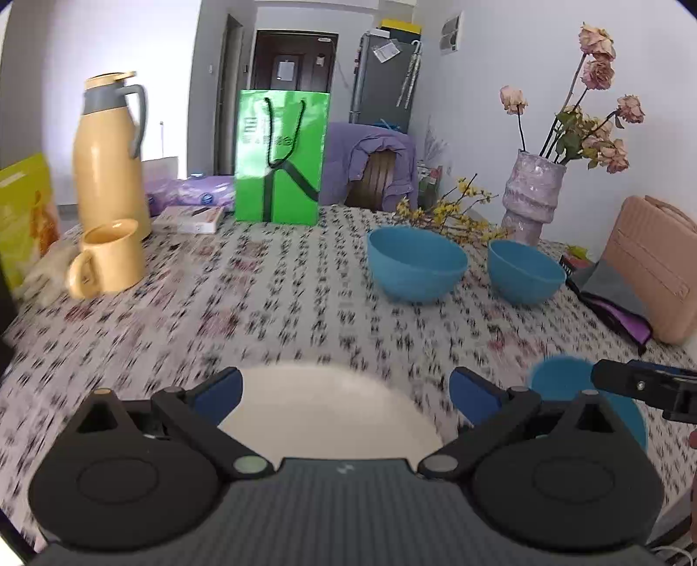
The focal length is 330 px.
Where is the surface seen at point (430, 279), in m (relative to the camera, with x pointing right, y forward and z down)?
(0.103, 0.395, -0.013)

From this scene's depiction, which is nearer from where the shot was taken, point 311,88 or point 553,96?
point 553,96

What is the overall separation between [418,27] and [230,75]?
91.48 inches

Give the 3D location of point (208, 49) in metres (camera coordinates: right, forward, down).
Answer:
(-1.282, 2.188, -2.224)

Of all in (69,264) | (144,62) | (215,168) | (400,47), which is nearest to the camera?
(69,264)

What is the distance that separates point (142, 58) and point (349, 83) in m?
2.925

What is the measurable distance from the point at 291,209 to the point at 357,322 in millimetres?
334

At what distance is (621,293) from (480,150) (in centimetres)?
134.2

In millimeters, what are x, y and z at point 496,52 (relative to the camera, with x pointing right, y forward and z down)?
(794, 1250, -1265)

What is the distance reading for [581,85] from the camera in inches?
29.04

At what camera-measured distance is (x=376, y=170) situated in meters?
1.216

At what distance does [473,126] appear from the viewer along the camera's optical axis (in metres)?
1.609

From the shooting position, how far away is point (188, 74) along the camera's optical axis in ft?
6.561

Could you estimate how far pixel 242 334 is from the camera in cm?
35.2

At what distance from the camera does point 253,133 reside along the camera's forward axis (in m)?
0.549

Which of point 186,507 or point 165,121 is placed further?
point 165,121

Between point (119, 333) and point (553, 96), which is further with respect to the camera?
point (553, 96)

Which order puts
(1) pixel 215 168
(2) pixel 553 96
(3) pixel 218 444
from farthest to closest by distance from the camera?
(1) pixel 215 168, (2) pixel 553 96, (3) pixel 218 444

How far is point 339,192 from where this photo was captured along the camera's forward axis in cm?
122.9

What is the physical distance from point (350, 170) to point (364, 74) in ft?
6.781

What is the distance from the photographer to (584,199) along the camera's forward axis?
0.823 metres

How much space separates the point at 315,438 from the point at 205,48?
3.230m

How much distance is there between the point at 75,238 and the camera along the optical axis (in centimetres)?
48.3
